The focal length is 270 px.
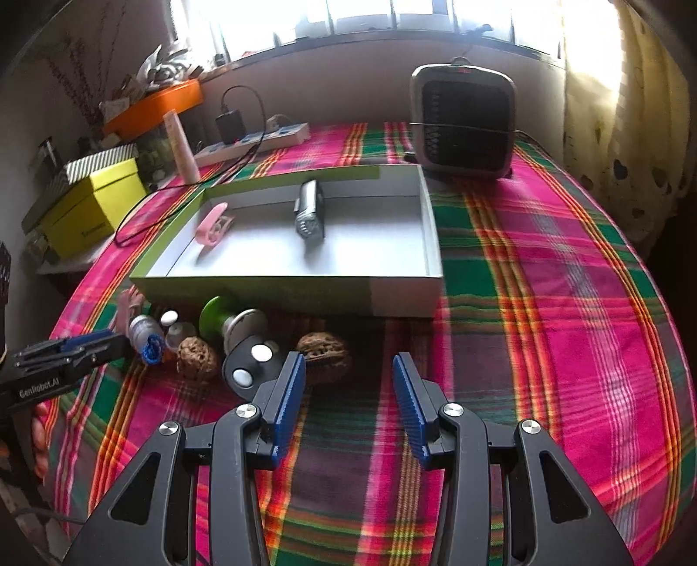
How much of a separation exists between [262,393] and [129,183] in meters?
0.579

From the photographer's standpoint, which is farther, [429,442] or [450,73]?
[450,73]

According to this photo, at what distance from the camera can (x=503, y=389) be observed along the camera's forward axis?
4.75 inches

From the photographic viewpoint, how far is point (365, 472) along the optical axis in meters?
0.106

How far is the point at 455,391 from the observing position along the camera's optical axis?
126mm

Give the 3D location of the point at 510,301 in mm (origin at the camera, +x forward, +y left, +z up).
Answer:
(156, -110, -7)

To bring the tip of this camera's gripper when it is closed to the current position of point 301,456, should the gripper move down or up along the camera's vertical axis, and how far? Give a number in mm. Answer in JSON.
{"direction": "down", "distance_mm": 46}

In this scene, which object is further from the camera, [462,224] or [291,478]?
[462,224]

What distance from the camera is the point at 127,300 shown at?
7.04 inches

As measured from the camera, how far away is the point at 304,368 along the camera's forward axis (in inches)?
4.49

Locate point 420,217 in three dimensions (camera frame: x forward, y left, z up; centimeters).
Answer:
(22.2, -6.4, 6.5)

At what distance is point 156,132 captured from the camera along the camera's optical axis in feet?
1.405

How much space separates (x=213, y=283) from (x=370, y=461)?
140mm

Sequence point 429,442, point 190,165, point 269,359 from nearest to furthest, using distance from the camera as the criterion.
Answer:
point 429,442, point 269,359, point 190,165

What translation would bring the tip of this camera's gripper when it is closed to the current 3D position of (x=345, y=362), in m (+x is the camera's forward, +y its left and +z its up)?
(0.003, 0.002, 0.001)

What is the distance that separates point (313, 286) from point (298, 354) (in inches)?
1.80

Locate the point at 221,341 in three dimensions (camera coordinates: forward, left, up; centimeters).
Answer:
(15.2, 7.8, -3.1)

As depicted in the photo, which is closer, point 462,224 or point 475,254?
point 475,254

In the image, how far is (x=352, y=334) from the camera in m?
0.159

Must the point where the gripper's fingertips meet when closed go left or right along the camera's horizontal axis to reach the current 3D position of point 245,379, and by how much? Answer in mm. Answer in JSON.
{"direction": "left", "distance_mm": 52}

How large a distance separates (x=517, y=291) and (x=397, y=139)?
1.112ft

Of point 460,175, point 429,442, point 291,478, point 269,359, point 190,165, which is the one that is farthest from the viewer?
point 190,165

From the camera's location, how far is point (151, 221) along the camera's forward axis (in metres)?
0.326

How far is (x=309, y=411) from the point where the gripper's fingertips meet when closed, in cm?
3.3

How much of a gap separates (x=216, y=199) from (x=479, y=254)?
0.282m

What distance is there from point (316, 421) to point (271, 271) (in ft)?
0.396

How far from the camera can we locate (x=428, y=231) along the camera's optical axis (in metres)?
0.179
